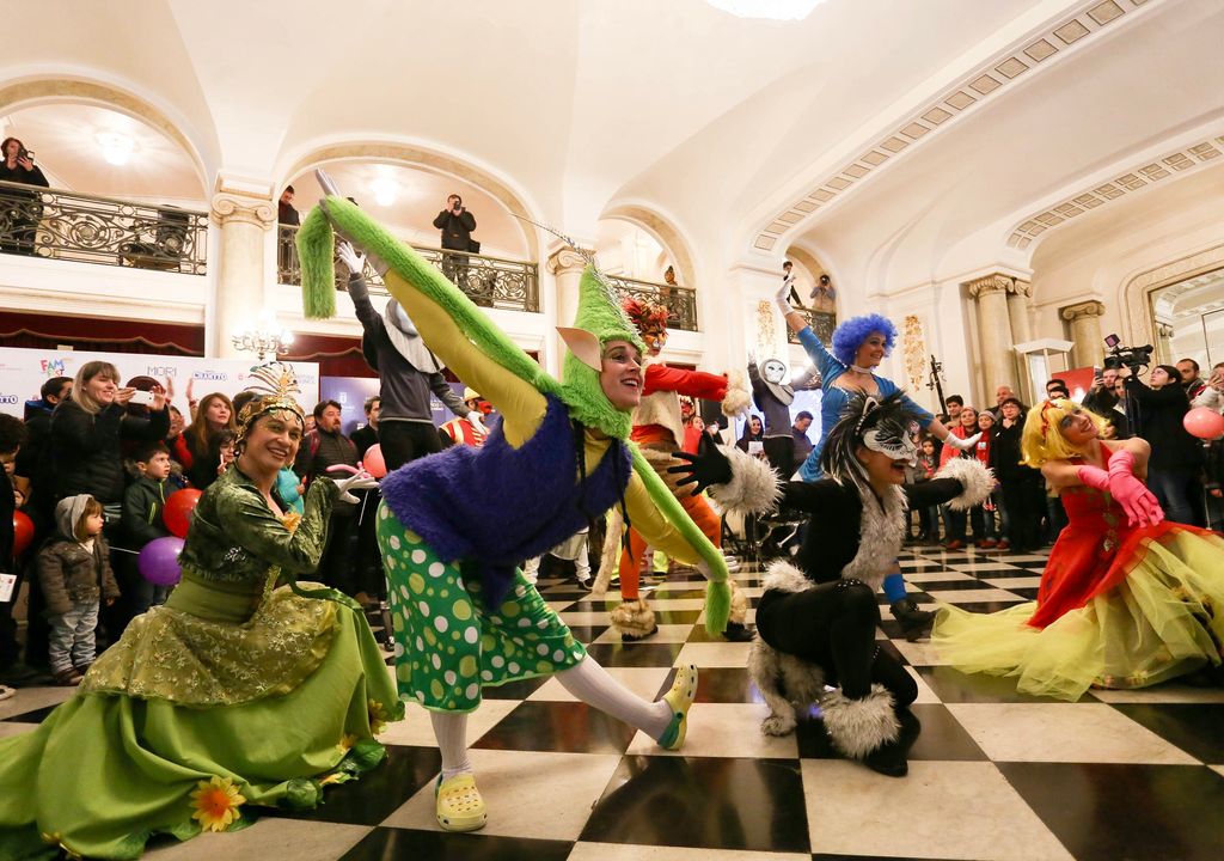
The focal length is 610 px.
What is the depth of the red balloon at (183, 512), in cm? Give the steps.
Edge pixels: (191, 487), (173, 536)
Physical span ~ 24.4 cm
Span in the image = sqrt((191 - 173)**2 + (536 - 487)**2) = 52 px
Depth = focal length * physical span / span in the image = 610 * 24.4 / 52 = 286.2 cm
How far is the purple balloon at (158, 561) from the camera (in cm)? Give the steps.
Edge pixels: (164, 536), (164, 587)
Physical span ~ 22.8 cm
Span in the image = 587 - 536 = 51 px
Depth = focal length * physical span / span in the image = 610 * 22.8 / 51 = 272.7 cm
